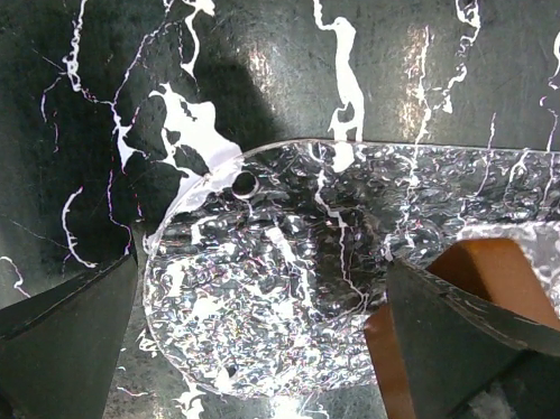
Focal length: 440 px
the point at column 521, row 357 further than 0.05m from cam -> Yep
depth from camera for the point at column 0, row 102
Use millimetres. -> 120mm
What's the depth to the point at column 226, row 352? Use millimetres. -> 181mm
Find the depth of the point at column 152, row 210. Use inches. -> 5.8in
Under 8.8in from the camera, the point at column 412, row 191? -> Yep
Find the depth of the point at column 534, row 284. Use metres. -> 0.136m
